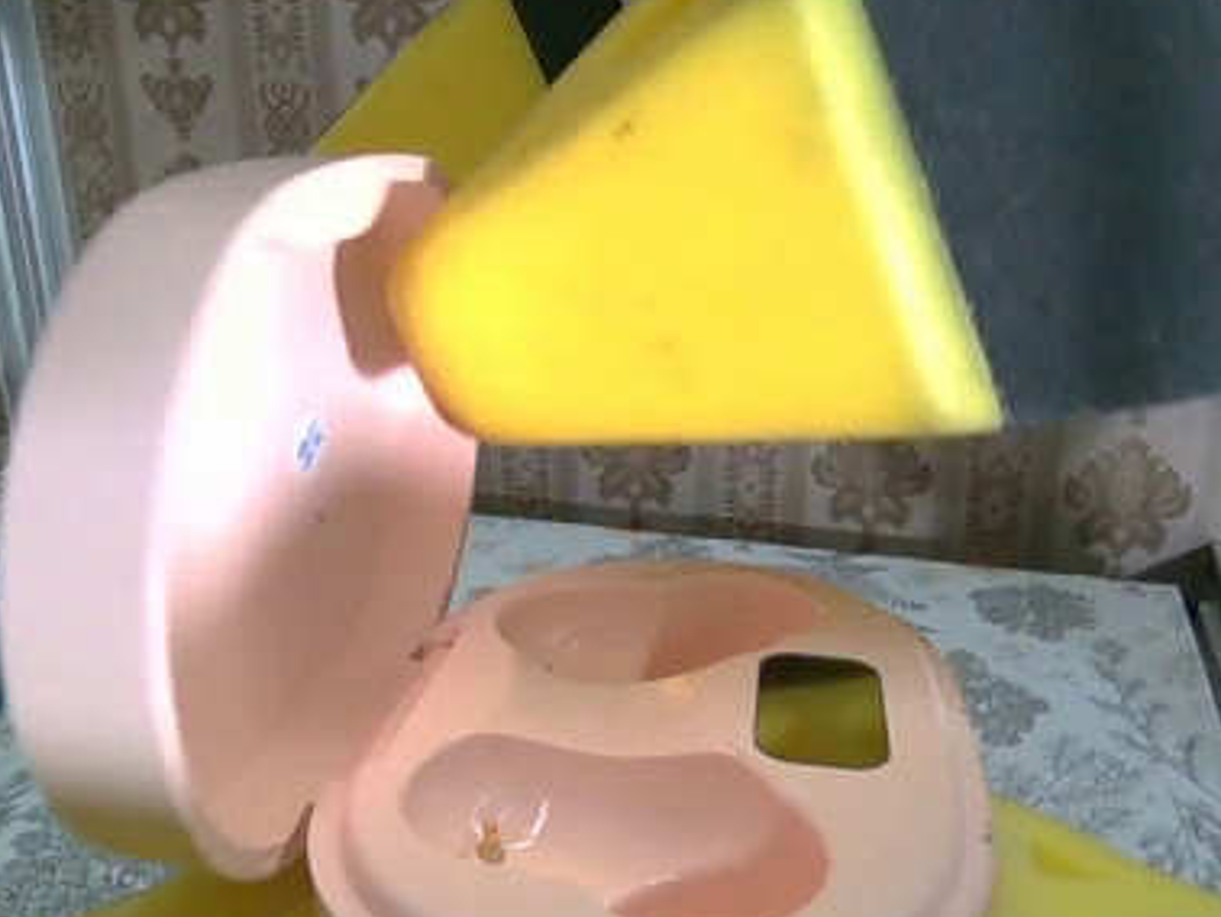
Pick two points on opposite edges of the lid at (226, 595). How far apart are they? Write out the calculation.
Physical span ~ 3.7 cm
Opposite edges: (200, 863), (270, 163)
Apparent span = sqrt((270 - 200)**2 + (863 - 163)**2) = 703 px
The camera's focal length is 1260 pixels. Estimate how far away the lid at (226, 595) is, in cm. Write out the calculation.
Distance = focal length * physical span / apparent span = 1260 * 3.7 / 703 = 6.6 cm
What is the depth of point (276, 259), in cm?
7.2
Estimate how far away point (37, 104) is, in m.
0.772
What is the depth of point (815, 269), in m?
0.079
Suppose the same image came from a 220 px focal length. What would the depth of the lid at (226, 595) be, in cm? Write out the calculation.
Distance = focal length * physical span / apparent span = 220 * 3.7 / 703 = 1.2 cm
